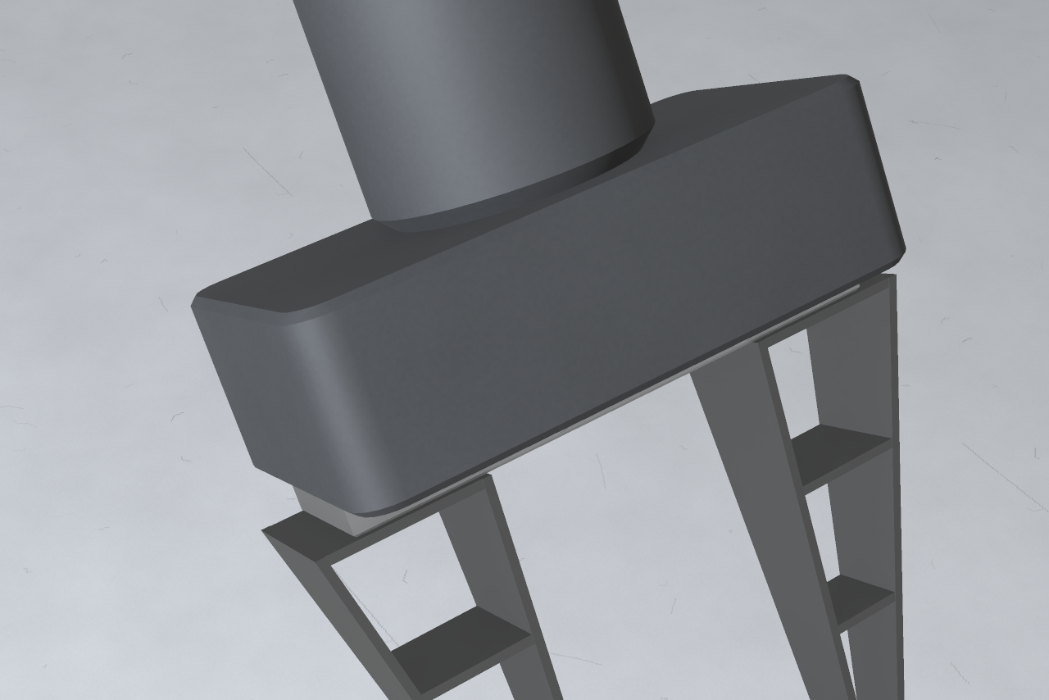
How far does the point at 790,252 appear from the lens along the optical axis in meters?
0.248

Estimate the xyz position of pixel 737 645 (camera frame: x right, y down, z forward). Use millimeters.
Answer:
(73, 101, 564)

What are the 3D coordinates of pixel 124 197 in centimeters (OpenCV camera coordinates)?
(-17.7, -6.7, 72.8)

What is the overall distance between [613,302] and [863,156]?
4.9 cm

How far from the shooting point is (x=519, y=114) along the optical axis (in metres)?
0.233

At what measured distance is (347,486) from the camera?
22.4cm

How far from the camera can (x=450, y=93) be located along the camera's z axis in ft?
0.760

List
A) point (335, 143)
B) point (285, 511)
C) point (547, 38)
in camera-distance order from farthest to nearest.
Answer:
point (335, 143) > point (285, 511) > point (547, 38)

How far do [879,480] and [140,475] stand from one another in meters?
0.388

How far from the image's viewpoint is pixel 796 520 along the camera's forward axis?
0.277 metres

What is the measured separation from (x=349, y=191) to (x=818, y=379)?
1.507ft

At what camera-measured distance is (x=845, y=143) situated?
9.89 inches

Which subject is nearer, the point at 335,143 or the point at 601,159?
the point at 601,159

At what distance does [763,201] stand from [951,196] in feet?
1.688

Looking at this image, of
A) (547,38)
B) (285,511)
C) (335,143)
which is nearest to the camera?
(547,38)

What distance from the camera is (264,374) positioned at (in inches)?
9.29

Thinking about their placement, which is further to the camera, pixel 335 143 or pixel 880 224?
pixel 335 143

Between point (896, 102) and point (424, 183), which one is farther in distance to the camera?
point (896, 102)

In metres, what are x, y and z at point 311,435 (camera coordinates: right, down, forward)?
(-0.029, 0.012, 0.227)

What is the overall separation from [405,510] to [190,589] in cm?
35.7

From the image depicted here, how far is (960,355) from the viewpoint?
66.4 centimetres

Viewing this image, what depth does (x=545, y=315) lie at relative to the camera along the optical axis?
9.08 inches

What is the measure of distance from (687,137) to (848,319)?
0.057m
